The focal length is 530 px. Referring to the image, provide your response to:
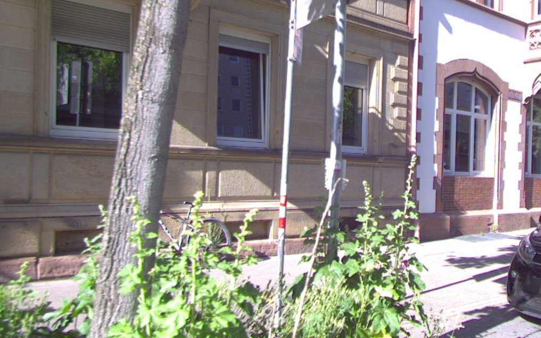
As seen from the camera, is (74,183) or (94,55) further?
(94,55)

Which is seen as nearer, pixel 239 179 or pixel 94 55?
pixel 239 179

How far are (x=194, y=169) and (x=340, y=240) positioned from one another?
3020 millimetres

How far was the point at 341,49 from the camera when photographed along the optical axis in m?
3.65

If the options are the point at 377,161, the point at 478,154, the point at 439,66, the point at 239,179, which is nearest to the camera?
the point at 239,179

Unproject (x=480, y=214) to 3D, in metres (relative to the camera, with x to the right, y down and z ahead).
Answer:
(4.91, 1.03, 11.87)

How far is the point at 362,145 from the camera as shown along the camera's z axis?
10044mm

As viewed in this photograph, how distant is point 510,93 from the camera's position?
1250 centimetres

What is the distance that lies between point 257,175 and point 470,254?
3986 millimetres

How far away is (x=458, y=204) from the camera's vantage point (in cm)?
1157

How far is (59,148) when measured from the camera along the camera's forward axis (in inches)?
267

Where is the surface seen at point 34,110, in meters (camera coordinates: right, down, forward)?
(-5.17, -1.24, 12.24)

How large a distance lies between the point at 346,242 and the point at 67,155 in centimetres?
481

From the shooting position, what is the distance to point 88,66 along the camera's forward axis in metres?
10.5

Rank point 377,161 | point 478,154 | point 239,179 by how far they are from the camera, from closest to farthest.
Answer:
point 239,179 < point 377,161 < point 478,154

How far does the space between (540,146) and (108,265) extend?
506 inches

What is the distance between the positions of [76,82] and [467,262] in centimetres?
832

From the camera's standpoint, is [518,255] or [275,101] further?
[275,101]

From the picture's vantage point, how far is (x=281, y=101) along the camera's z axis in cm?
865

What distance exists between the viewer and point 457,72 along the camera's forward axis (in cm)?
1134

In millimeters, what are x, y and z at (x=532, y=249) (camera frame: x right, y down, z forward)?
(2750, 814, 5274)

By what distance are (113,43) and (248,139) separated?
7.75ft

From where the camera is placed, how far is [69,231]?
6.92 m
